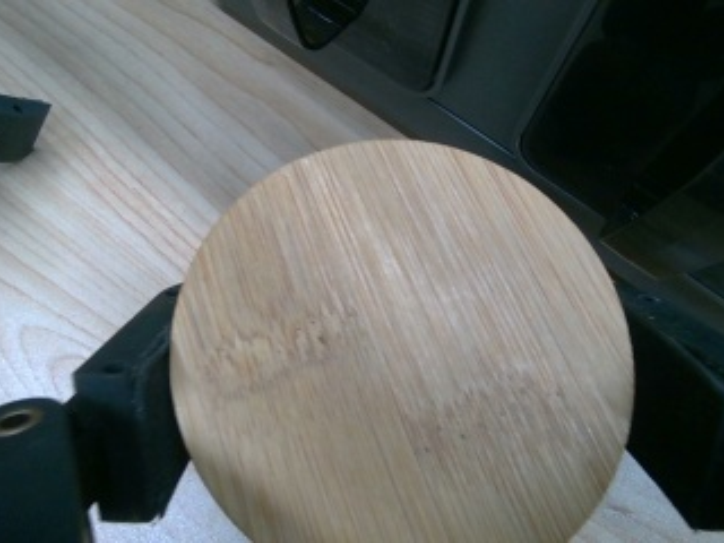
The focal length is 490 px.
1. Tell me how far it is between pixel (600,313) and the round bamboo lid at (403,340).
Around 1.2 inches.
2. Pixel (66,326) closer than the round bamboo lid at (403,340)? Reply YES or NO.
NO
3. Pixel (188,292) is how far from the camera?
About 2.9 inches from the camera.
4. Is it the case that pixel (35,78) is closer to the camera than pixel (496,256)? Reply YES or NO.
NO
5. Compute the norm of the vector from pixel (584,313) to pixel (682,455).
Best guess: 1.0 inches.
